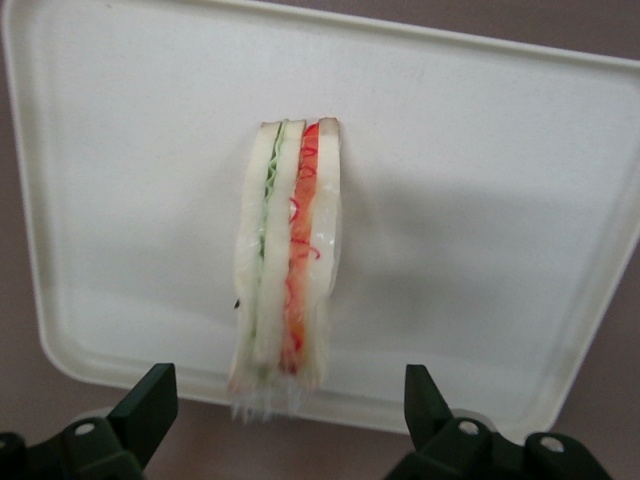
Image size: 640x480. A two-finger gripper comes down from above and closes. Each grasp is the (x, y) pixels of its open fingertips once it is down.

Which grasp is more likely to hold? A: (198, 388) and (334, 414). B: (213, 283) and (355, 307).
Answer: B

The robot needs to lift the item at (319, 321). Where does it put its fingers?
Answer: [[216, 256], [355, 261]]

